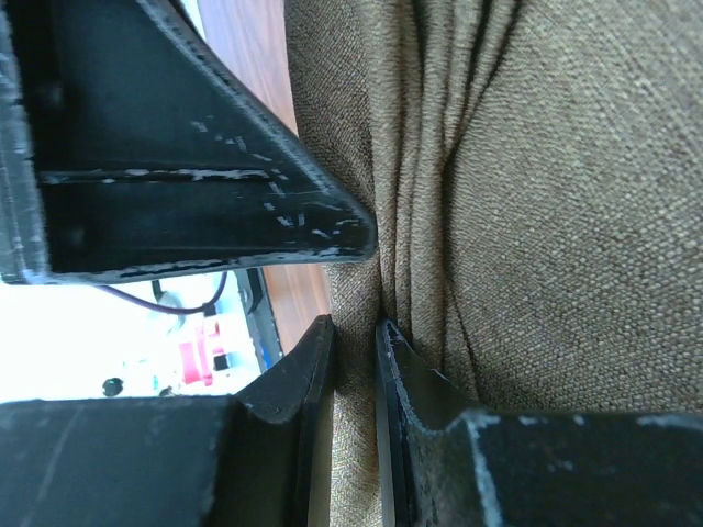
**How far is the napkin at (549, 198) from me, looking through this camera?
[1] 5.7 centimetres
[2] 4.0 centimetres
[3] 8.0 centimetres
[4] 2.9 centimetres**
3

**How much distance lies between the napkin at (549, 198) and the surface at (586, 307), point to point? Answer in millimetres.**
21 millimetres

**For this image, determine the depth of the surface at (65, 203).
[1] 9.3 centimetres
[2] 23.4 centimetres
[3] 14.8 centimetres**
1

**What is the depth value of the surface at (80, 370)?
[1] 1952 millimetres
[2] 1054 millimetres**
1

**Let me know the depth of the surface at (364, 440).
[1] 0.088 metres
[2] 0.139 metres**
2

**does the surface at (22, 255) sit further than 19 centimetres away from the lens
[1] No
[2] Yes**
1

